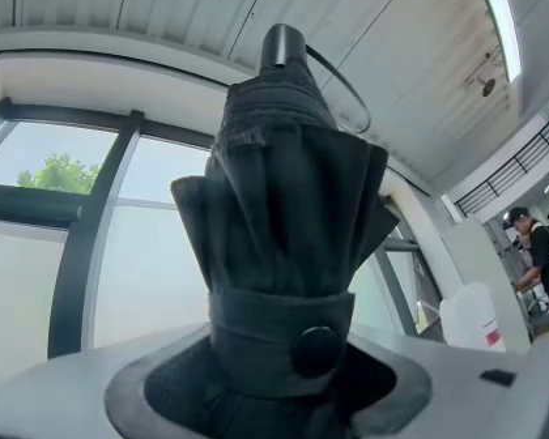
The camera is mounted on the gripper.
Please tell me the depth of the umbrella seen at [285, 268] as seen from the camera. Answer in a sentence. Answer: Relative to the camera, the umbrella seen at [285, 268] sits at a depth of 2.6 in.
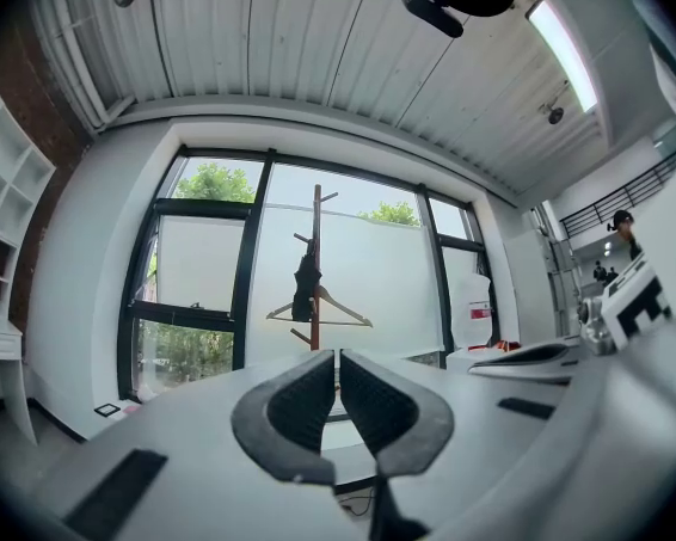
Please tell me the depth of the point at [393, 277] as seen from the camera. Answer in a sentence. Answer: Relative to the camera, the point at [393, 277] sits at a depth of 60.6 in.
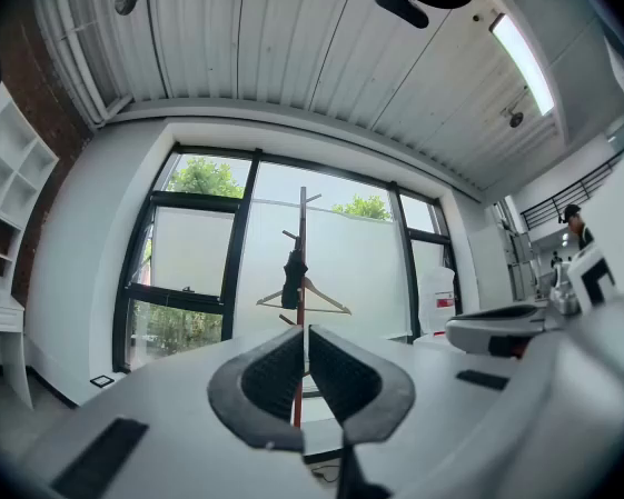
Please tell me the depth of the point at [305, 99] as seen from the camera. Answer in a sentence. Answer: Relative to the camera, the point at [305, 99] sits at a depth of 49.7 in.
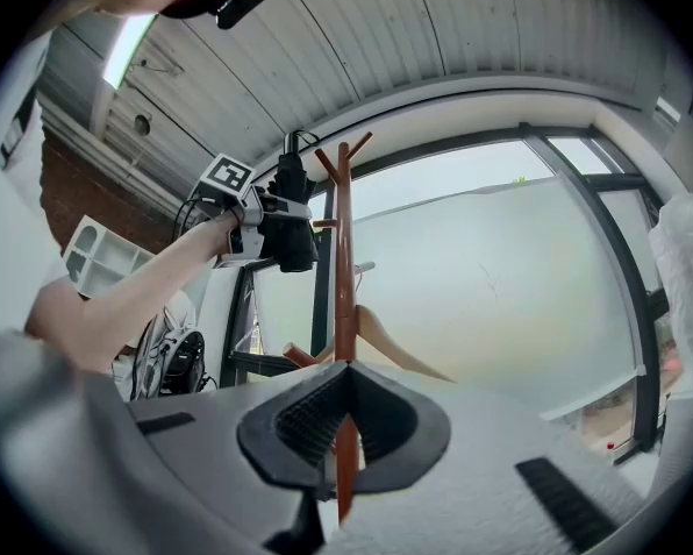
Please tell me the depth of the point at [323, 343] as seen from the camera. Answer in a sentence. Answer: Relative to the camera, the point at [323, 343] sits at a depth of 32.6 in.
